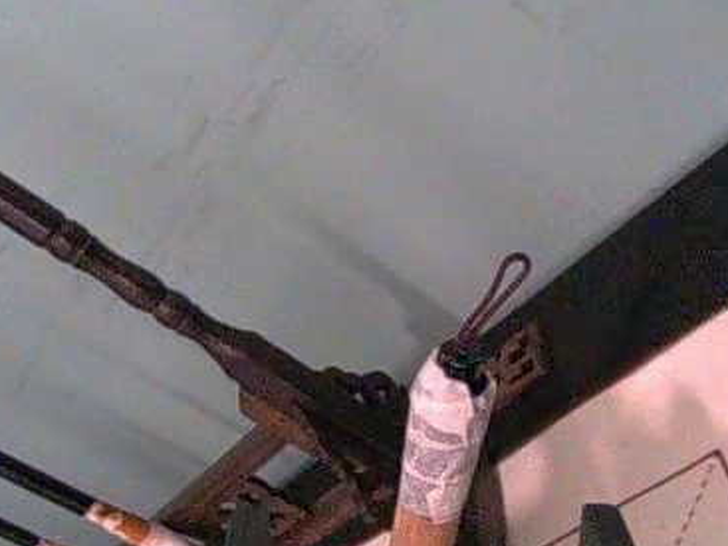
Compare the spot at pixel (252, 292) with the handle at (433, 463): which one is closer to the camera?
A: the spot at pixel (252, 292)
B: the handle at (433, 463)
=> B
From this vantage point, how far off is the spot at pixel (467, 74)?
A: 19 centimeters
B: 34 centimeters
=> B
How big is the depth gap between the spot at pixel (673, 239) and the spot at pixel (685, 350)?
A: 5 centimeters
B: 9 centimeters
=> A
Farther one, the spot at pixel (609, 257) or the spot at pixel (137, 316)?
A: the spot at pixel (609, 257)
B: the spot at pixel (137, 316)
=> B
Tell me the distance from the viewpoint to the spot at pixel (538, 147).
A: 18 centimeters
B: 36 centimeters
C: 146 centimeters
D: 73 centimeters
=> B
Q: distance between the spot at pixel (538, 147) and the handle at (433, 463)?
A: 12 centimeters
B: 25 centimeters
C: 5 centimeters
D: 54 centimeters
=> B
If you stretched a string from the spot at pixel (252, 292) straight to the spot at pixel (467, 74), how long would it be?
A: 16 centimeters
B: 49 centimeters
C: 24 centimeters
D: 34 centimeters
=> A
